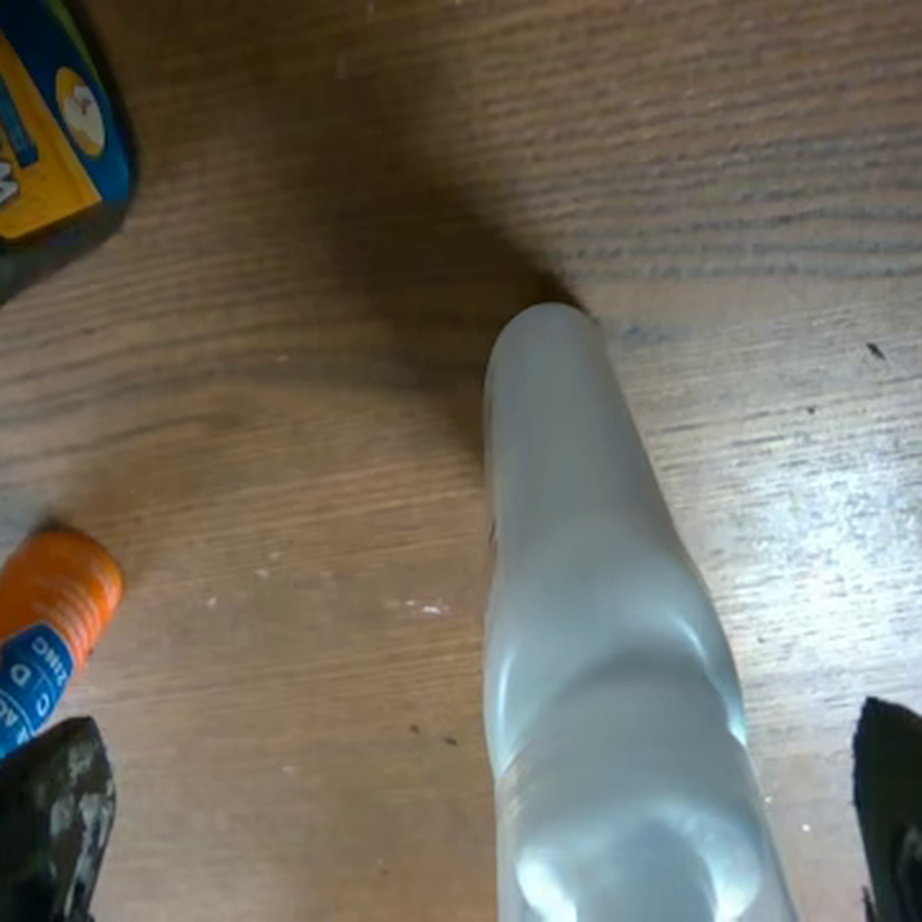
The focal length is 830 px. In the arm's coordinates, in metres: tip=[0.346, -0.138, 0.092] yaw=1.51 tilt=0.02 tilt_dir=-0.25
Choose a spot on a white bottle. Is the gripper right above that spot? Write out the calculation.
White bottle: pixel (636, 843)
Where the gripper would land: (453, 416)
Offset right in the image ≈ 0.019 m
Offset up in the image ≈ 0.005 m (measured in the arm's xy plane; from this camera angle, the point appears below the landing spot)
Image right, in the arm's axes = (cos(yaw), sin(yaw)) = (cos(1.51), sin(1.51)) = (0.061, 0.998)
Image up, in the arm's axes = (-sin(yaw), cos(yaw)) = (-0.998, 0.061)
Move = offset right × image right + offset up × image up = 0.019 × (0.061, 0.998) + 0.005 × (-0.998, 0.061) = (-0.004, 0.019) m
Goal = tip + move = (0.346, -0.138) + (-0.004, 0.019) = (0.342, -0.119) m
Distance to move = √((-0.004)² + 0.019²) = 0.019 m
Lined up (within 0.02 m)? 0.019 < 0.02, so yes
